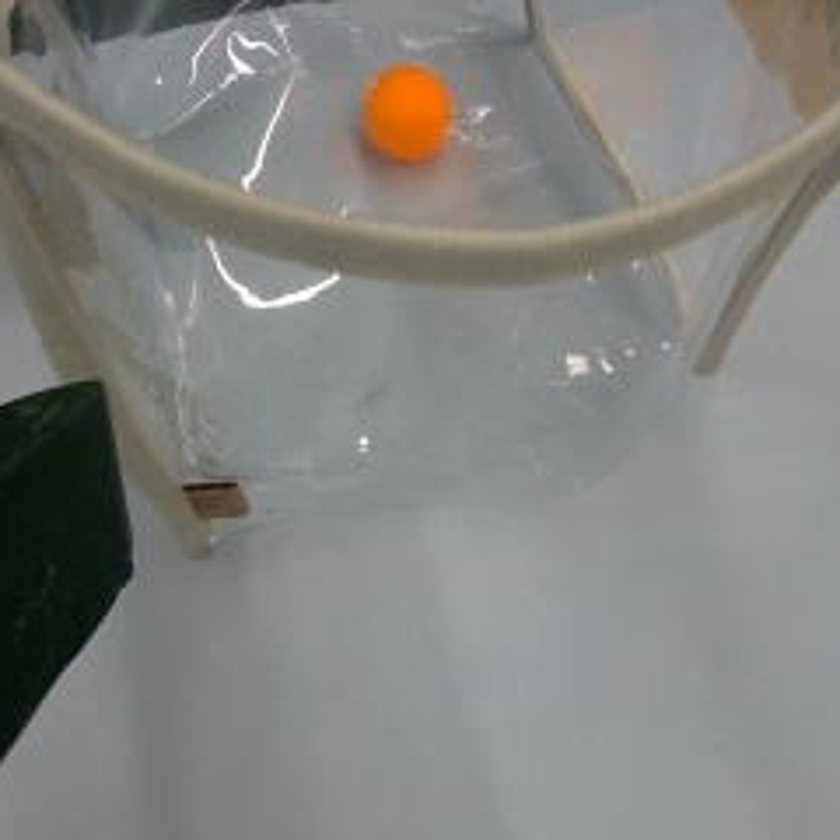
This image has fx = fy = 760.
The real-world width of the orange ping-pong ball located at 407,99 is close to 0.039 m.
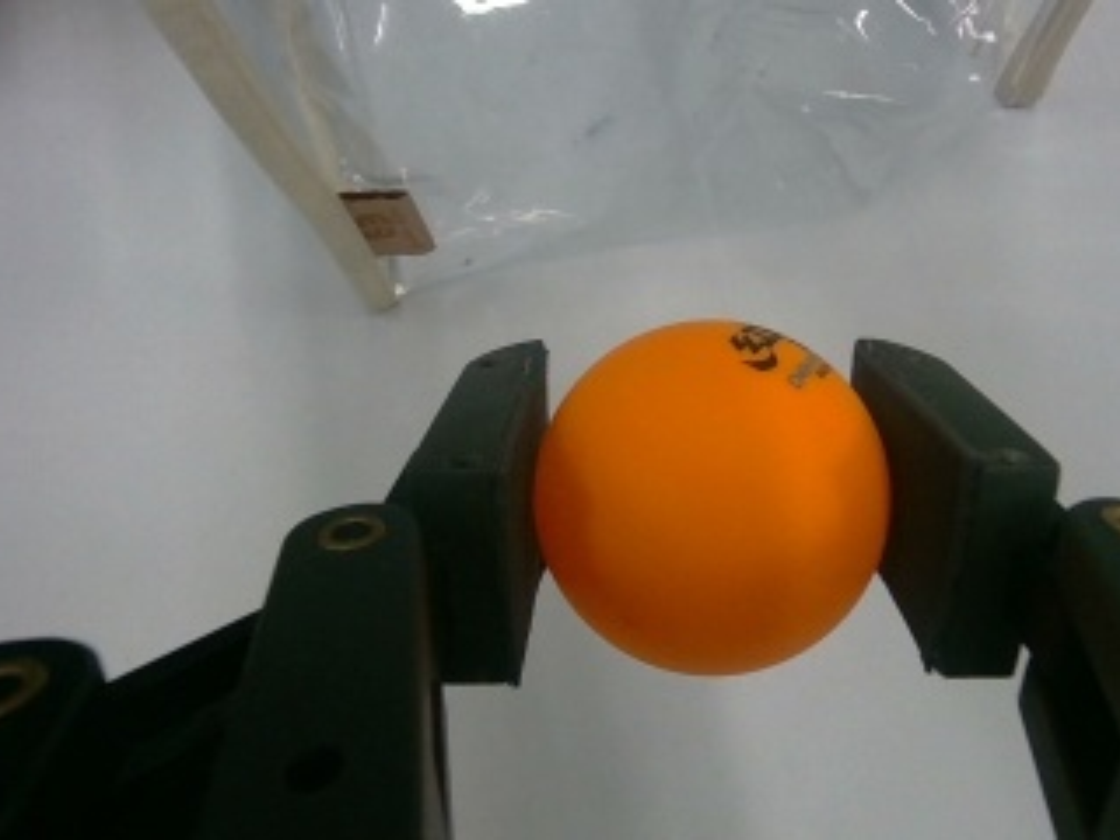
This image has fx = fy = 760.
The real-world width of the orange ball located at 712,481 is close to 0.041 m.
